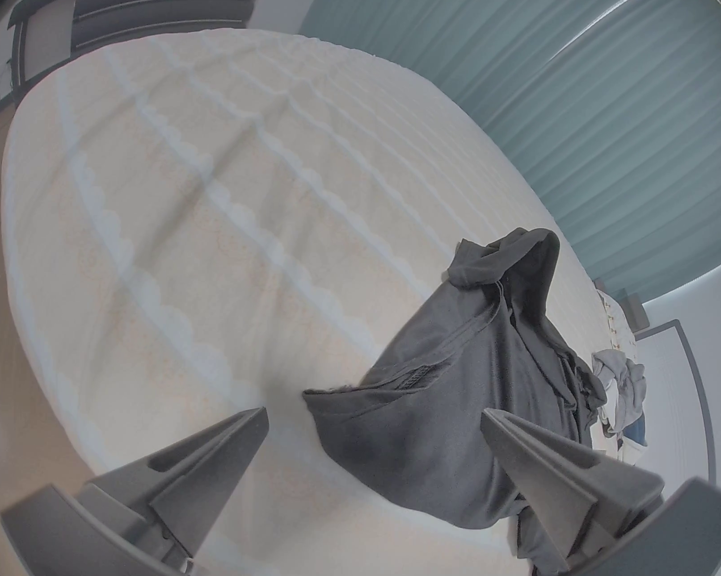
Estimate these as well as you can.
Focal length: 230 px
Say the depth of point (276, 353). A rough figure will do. Approx. 123 mm.
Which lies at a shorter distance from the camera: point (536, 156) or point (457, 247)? Point (457, 247).
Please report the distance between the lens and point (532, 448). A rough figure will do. Approx. 53 mm.
